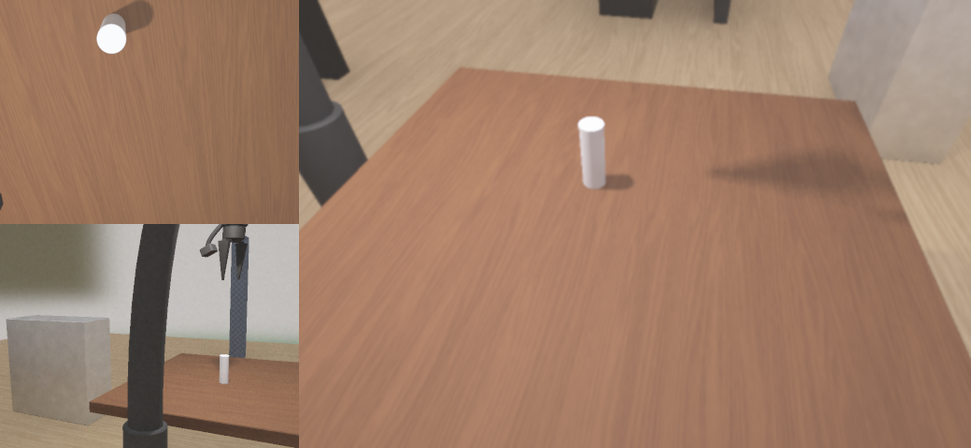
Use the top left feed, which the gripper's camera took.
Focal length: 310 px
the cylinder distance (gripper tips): 22.1 centimetres
